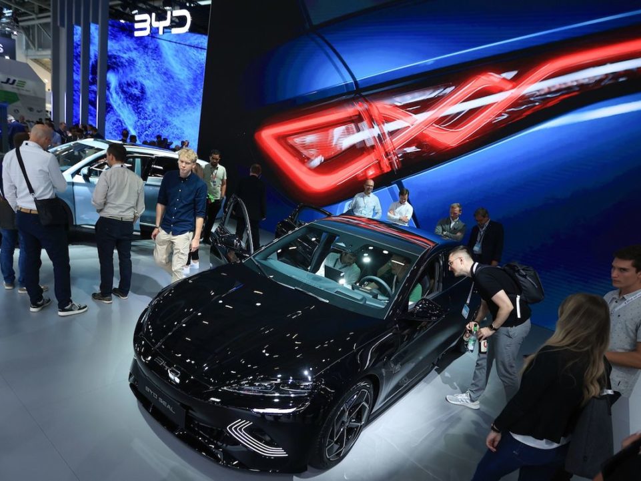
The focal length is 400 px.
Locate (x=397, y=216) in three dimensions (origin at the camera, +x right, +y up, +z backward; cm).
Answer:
(127, 40, -675)

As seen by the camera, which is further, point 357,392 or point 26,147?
point 26,147

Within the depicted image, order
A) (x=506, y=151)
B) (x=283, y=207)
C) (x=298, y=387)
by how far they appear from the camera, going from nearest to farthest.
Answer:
(x=298, y=387)
(x=506, y=151)
(x=283, y=207)

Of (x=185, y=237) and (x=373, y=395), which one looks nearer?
(x=373, y=395)

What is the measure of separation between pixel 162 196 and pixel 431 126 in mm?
4605

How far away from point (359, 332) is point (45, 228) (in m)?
2.83

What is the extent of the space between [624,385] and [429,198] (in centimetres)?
475

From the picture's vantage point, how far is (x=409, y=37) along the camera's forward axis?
6.69 m

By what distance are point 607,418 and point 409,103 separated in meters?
6.05

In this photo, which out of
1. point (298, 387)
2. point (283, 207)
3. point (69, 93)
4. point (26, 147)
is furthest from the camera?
point (69, 93)

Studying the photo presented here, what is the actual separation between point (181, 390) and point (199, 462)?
0.54m

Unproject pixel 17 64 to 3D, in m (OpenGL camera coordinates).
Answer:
(-12.18, 7.06, -15.71)

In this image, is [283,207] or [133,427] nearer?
[133,427]

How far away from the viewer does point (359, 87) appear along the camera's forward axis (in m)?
7.31

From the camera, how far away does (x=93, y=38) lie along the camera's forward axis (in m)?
13.3

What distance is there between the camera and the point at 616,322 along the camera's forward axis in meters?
2.41

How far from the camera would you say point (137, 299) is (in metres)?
4.40

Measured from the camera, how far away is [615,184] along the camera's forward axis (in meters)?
5.19

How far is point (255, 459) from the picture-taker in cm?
219

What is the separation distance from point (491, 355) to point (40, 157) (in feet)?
13.0

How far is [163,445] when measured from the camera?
2.46 meters

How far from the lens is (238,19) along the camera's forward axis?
8.47 metres

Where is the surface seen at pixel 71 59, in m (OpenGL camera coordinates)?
(-8.79, 6.41, -13.90)
